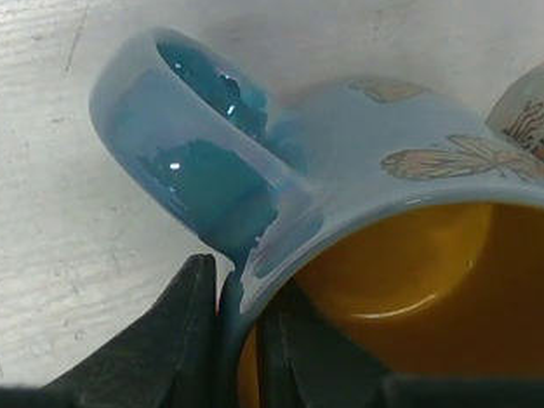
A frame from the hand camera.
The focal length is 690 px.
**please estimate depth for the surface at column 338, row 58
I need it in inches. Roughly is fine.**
9

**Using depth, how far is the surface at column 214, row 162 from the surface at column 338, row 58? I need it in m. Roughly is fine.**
0.12

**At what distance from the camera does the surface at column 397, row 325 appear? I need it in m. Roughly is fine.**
0.18

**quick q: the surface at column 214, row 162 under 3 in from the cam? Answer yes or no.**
no

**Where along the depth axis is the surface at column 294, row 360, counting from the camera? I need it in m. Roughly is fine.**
0.09

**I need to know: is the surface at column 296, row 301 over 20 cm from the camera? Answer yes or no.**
no

